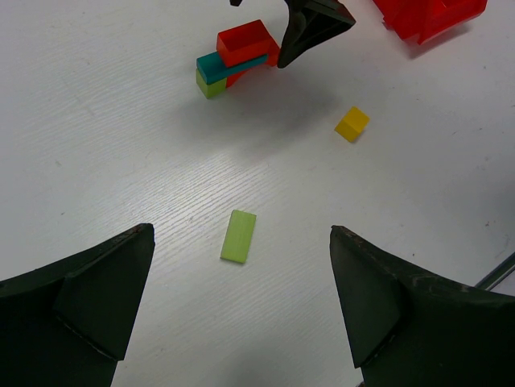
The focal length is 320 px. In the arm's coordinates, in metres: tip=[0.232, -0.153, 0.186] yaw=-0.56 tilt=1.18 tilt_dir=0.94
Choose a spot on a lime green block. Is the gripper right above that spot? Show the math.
Lime green block: pixel (236, 243)
Where the gripper would land: (214, 262)
Error right in the picture ≈ 0.021 m
Error up in the picture ≈ 0.018 m
Picture right, in the arm's axes = (cos(yaw), sin(yaw)) = (cos(-0.56), sin(-0.56)) = (0.847, -0.531)
Picture up, in the arm's axes = (-sin(yaw), cos(yaw)) = (0.531, 0.847)
Move = error right × picture right + error up × picture up = 0.021 × (0.847, -0.531) + 0.018 × (0.531, 0.847) = (0.027, 0.004) m
Target = tip + move = (0.232, -0.153) + (0.027, 0.004) = (0.259, -0.149) m
Length of the move = √(0.027² + 0.004²) = 0.027 m
Lined up (within 0.02 m)? 0.027 ≥ 0.02, so no
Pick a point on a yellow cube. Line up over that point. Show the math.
Yellow cube: pixel (355, 121)
Where the gripper would land: (214, 262)
Error right in the picture ≈ 0.149 m
Error up in the picture ≈ 0.156 m
Picture right, in the arm's axes = (cos(yaw), sin(yaw)) = (cos(-0.56), sin(-0.56)) = (0.847, -0.531)
Picture up, in the arm's axes = (-sin(yaw), cos(yaw)) = (0.531, 0.847)
Move = error right × picture right + error up × picture up = 0.149 × (0.847, -0.531) + 0.156 × (0.531, 0.847) = (0.209, 0.053) m
Target = tip + move = (0.232, -0.153) + (0.209, 0.053) = (0.441, -0.100) m
Length of the move = √(0.209² + 0.053²) = 0.216 m
Lined up before moving (within 0.02 m)? 0.216 ≥ 0.02, so no
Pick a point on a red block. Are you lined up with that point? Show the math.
Red block: pixel (242, 43)
Where the gripper would land: (214, 262)
Error right in the picture ≈ 0.014 m
Error up in the picture ≈ 0.209 m
Picture right, in the arm's axes = (cos(yaw), sin(yaw)) = (cos(-0.56), sin(-0.56)) = (0.847, -0.531)
Picture up, in the arm's axes = (-sin(yaw), cos(yaw)) = (0.531, 0.847)
Move = error right × picture right + error up × picture up = 0.014 × (0.847, -0.531) + 0.209 × (0.531, 0.847) = (0.123, 0.170) m
Target = tip + move = (0.232, -0.153) + (0.123, 0.170) = (0.355, 0.017) m
Length of the move = √(0.123² + 0.170²) = 0.210 m
Lined up (within 0.02 m)? 0.210 ≥ 0.02, so no
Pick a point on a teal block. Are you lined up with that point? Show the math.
Teal block: pixel (212, 68)
Where the gripper would land: (214, 262)
Error right in the picture ≈ -0.014 m
Error up in the picture ≈ 0.195 m
Picture right, in the arm's axes = (cos(yaw), sin(yaw)) = (cos(-0.56), sin(-0.56)) = (0.847, -0.531)
Picture up, in the arm's axes = (-sin(yaw), cos(yaw)) = (0.531, 0.847)
Move = error right × picture right + error up × picture up = -0.014 × (0.847, -0.531) + 0.195 × (0.531, 0.847) = (0.092, 0.173) m
Target = tip + move = (0.232, -0.153) + (0.092, 0.173) = (0.324, 0.020) m
Length of the move = √(0.092² + 0.173²) = 0.196 m
Lined up (within 0.02 m)? 0.196 ≥ 0.02, so no
